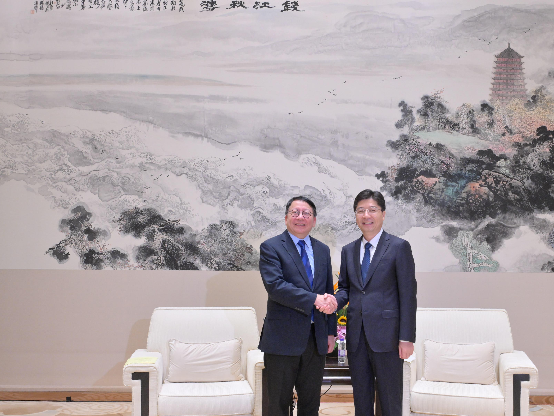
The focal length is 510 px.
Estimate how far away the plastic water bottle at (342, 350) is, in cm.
374.4
